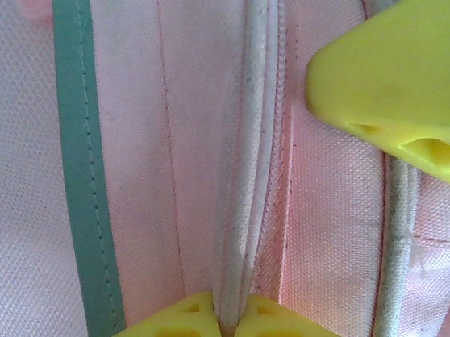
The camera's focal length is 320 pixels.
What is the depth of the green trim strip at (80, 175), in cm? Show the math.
True span ≈ 1.2 cm
Edge pixels: (64, 177), (104, 173)
Apparent span = sqrt((104 - 64)^2 + (177 - 173)^2) = 40 px
Distance = focal length * true span / apparent span = 320 * 1.2 / 40 = 9.6 cm
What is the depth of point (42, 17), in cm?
8.9
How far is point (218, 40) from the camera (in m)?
0.082
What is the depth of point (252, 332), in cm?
6.9
